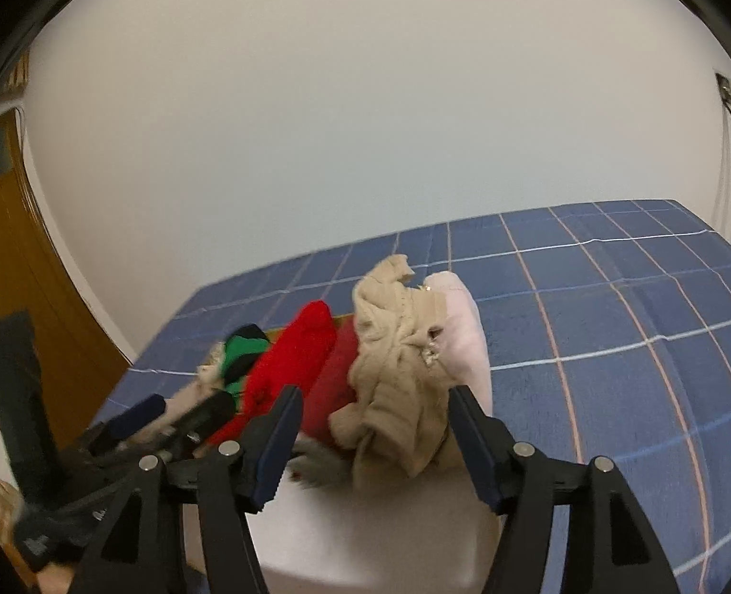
Which one is closer up, the blue checked cloth located at x=610, y=320 or the spot at pixel x=549, y=271?
Answer: The blue checked cloth located at x=610, y=320
Between the spot at pixel x=335, y=128 and the spot at pixel x=123, y=277, what's closest to the camera?
Answer: The spot at pixel x=335, y=128
Tell me the distance from the viewpoint to the spot at pixel x=206, y=242.
Answer: Approximately 65.2 cm
Please give distance of the spot at pixel x=549, y=271 from the blue checked cloth located at x=610, y=320.
Answer: Approximately 10.3 cm
Give the depth of the spot at pixel x=153, y=352 relative to the camera.
Answer: Approximately 50.9 cm
Give me the depth of the spot at pixel x=264, y=533.
Answer: Approximately 15.2 cm
